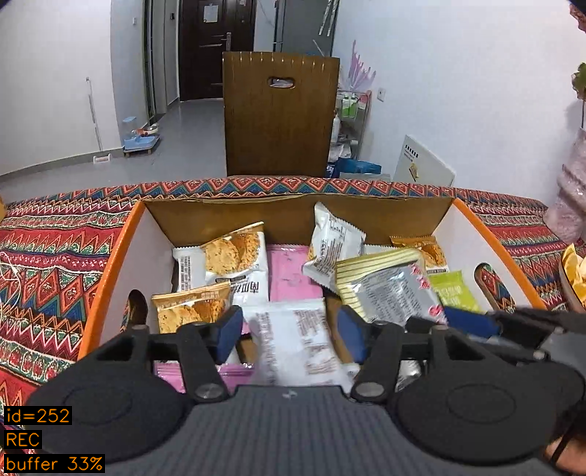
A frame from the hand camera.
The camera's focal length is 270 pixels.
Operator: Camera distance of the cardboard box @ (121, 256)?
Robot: 6.5 in
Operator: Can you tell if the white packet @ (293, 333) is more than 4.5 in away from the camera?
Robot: yes
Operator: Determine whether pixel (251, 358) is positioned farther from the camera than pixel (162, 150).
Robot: no
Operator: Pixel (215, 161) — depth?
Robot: 81.2 in
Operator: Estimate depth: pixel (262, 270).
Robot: 8.4 in
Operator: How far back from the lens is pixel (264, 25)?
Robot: 123.2 in
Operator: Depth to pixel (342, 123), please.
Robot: 65.6 in
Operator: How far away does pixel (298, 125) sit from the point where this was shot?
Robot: 33.9 in
